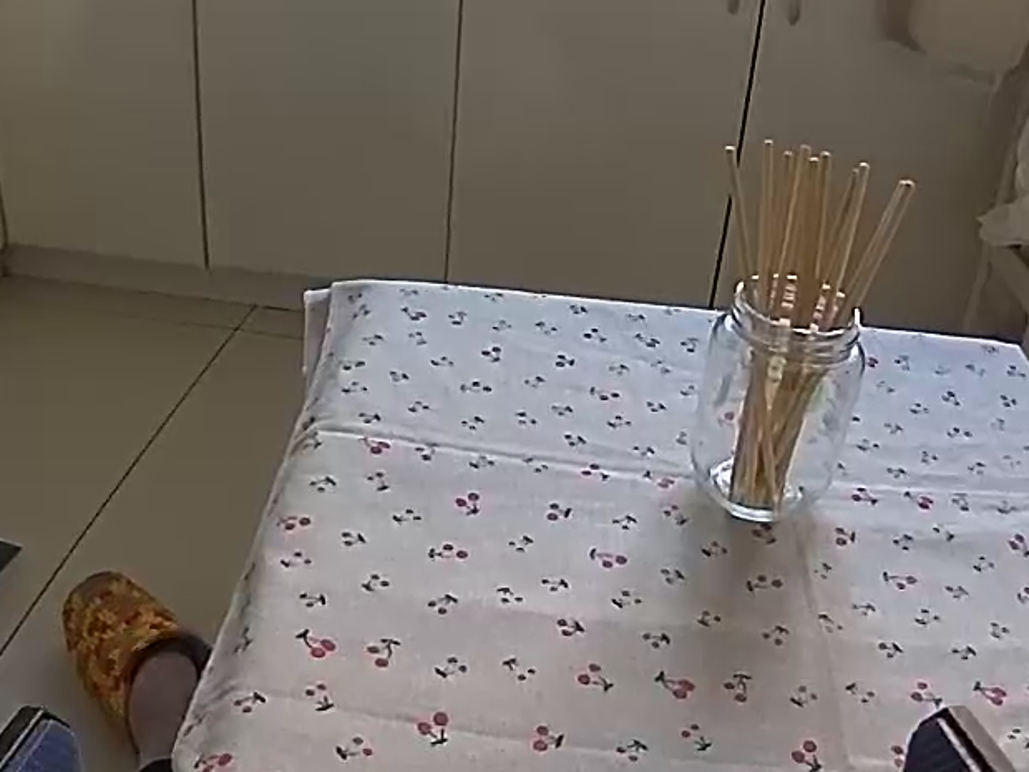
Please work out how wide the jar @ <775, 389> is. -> 8.1 cm
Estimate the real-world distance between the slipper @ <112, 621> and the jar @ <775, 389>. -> 67.7 cm
